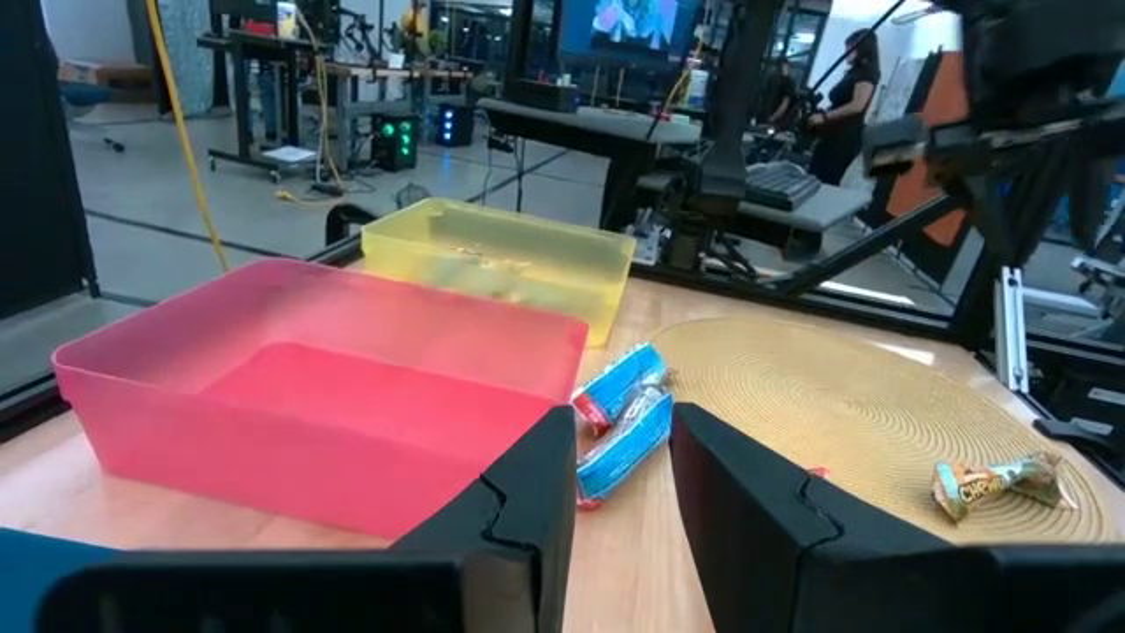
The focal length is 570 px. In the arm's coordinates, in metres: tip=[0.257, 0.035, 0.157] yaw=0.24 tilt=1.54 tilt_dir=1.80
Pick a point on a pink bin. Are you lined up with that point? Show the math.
Pink bin: pixel (317, 405)
Going straight down, the gripper lands: below the picture
Error right in the picture ≈ -0.157 m
Error up in the picture ≈ 0.243 m
Picture right, in the arm's axes = (cos(yaw), sin(yaw)) = (cos(0.24), sin(0.24)) = (0.971, 0.238)
Picture up, in the arm's axes = (-sin(yaw), cos(yaw)) = (-0.238, 0.971)
Move = error right × picture right + error up × picture up = -0.157 × (0.971, 0.238) + 0.243 × (-0.238, 0.971) = (-0.210, 0.199) m
New position = tip + move = (0.257, 0.035) + (-0.210, 0.199) = (0.047, 0.234) m
Length of the move = √((-0.210)² + 0.199²) = 0.289 m
Lined up (within 0.02 m)? 0.289 ≥ 0.02, so no
